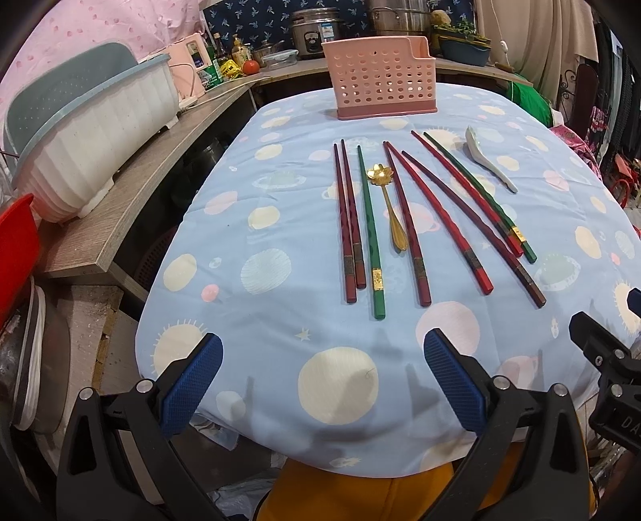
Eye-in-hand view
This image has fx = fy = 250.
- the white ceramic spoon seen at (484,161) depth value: 23.4 centimeters.
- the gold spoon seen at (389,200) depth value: 23.1 centimeters.
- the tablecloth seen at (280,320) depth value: 17.8 centimeters.
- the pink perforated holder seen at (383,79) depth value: 31.0 centimeters.
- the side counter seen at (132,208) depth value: 22.5 centimeters.
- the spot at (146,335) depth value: 19.1 centimeters.
